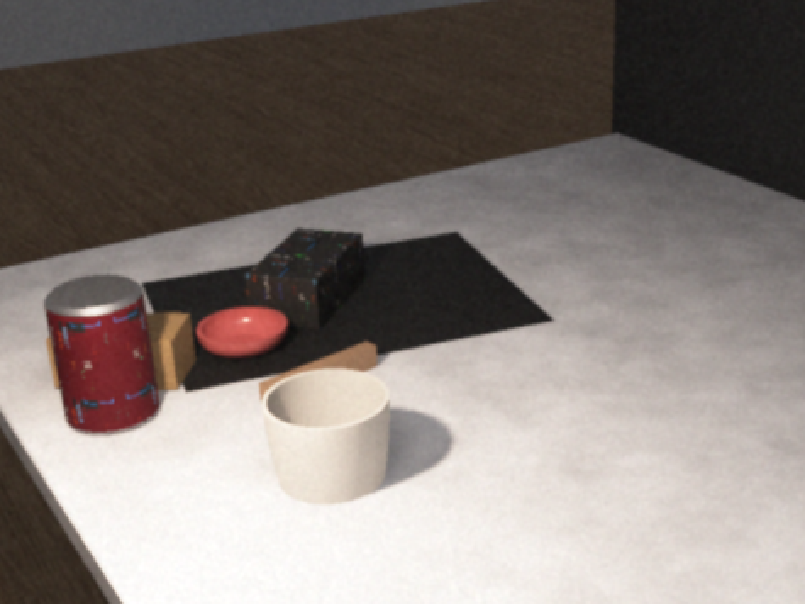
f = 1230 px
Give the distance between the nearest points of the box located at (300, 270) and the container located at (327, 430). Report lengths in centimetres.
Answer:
about 20.4 cm
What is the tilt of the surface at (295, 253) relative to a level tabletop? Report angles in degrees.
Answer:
about 0°
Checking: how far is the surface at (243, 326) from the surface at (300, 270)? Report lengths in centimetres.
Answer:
about 7.4 cm
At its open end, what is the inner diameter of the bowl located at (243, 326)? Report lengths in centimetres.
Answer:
about 7.1 cm
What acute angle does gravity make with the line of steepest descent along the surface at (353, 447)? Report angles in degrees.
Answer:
about 4°
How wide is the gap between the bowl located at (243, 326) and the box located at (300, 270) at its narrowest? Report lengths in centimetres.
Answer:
about 0.6 cm
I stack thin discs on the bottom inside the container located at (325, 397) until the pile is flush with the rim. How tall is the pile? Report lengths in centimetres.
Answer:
about 6.2 cm
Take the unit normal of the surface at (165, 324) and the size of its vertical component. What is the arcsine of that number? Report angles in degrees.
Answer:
about 90°
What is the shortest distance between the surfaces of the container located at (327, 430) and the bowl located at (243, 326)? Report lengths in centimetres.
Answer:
about 15.5 cm
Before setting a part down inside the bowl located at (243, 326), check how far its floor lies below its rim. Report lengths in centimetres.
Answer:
about 1.9 cm
